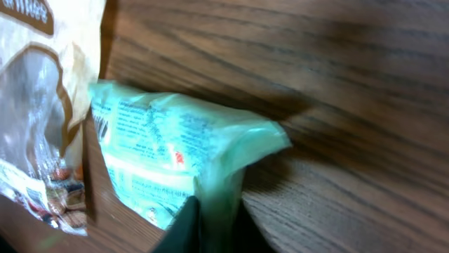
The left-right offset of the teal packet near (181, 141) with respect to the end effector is 1.9 cm to the left.
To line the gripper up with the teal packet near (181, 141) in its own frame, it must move 2.0 cm up.
